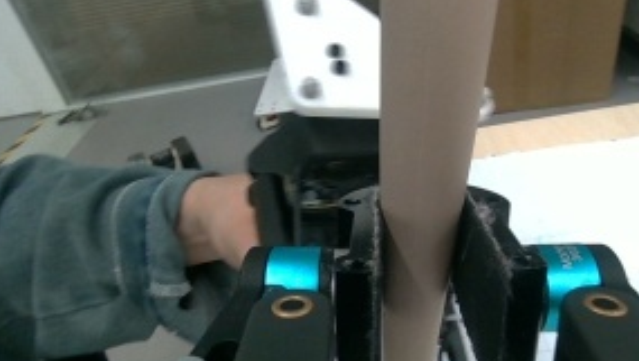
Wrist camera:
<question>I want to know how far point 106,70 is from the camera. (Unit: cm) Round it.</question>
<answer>Maybe 271 centimetres.</answer>
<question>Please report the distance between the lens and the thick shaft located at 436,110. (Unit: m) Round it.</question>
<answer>I'd estimate 0.07 metres.</answer>
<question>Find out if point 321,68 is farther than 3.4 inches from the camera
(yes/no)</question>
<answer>Yes</answer>
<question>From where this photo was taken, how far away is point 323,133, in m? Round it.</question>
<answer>The depth is 0.17 metres.</answer>
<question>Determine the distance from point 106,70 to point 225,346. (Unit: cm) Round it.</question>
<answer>The distance is about 292 centimetres.</answer>
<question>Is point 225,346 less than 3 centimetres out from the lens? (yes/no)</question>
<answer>No</answer>
